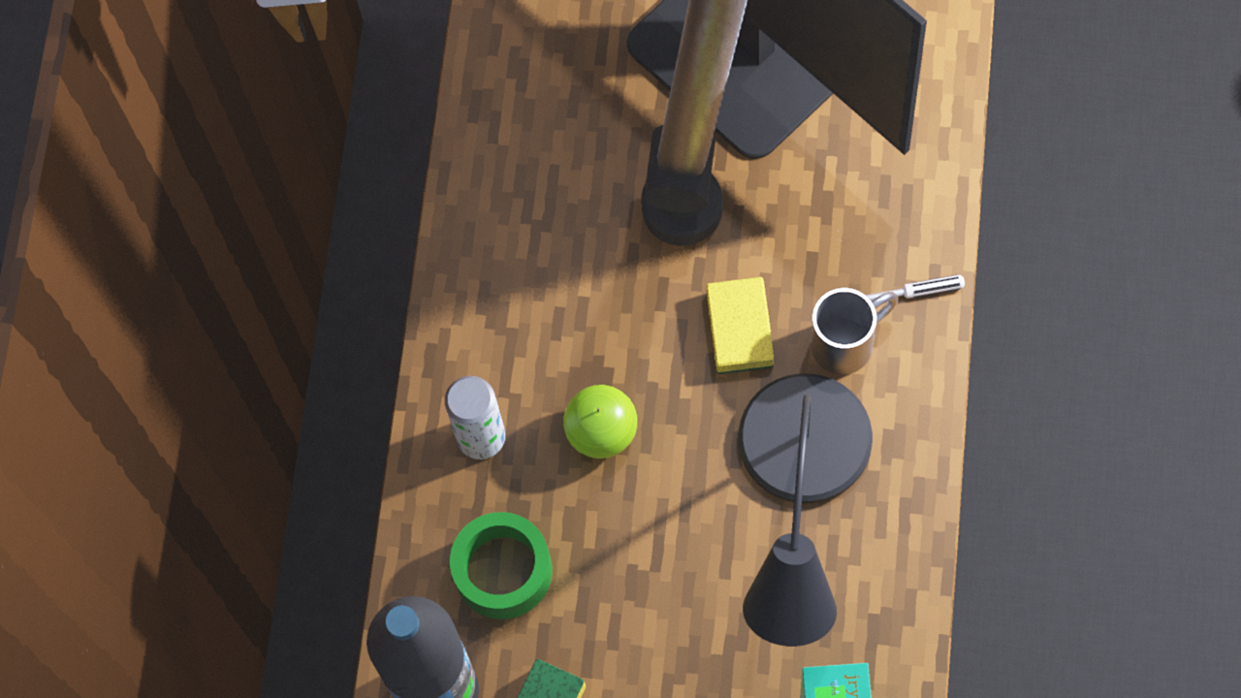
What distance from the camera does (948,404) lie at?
2947 millimetres

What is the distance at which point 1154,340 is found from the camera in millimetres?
3866

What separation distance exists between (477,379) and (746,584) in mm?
362

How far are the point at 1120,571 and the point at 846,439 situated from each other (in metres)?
0.972

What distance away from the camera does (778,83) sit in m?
3.073

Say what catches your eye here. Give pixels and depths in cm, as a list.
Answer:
- sponge (740,326): 295.6 cm
- mug (846,329): 297.7 cm

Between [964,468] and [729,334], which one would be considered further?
[964,468]

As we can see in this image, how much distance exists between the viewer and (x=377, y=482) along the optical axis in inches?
151.54

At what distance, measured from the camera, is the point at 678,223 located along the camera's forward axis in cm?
299.4

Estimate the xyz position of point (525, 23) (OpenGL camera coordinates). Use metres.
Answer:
(-0.109, 0.374, -3.123)

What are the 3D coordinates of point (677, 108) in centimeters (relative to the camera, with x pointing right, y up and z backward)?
(5.7, 24.3, -273.2)

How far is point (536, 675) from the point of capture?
2.837 m

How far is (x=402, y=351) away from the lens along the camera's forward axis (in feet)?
9.832

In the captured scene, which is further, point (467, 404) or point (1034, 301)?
point (1034, 301)

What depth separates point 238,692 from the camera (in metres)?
3.610

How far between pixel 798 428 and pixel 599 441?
21.8 centimetres

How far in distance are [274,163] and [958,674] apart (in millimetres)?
1158

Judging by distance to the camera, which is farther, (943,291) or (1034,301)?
(1034,301)
